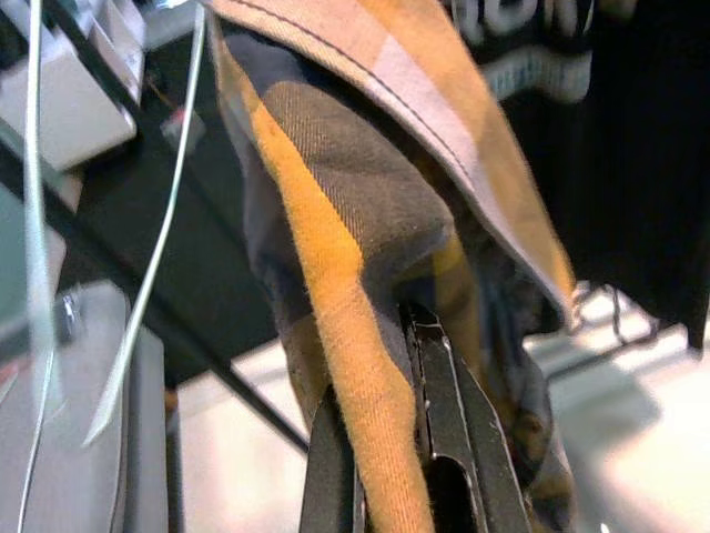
Between point 647,413 and point 414,328, how far is it?
(a) 1.52 meters
(b) 0.88 meters
-> b
depth of point 647,413 relative to point 325,259, how much more
(a) 0.70 meters
(b) 2.15 meters
(c) 1.23 meters
-> a
Can you estimate how far point 440,128 is from point 324,297?
(a) 0.08 meters
(b) 0.05 meters
-> b
Okay, point 324,297 versus point 252,41: which one's closer to the camera?
(a) point 252,41
(b) point 324,297
-> b
point 330,403 vs point 440,128, which is further away
(a) point 440,128
(b) point 330,403
-> a
Point 325,259 is how far from point 252,41?
(a) 0.02 meters
(b) 0.05 meters
(c) 0.09 meters
(d) 0.03 meters
-> b
Does point 414,328 fall at a range of less than 0.1 meters from the camera?
(a) Yes
(b) No
-> a
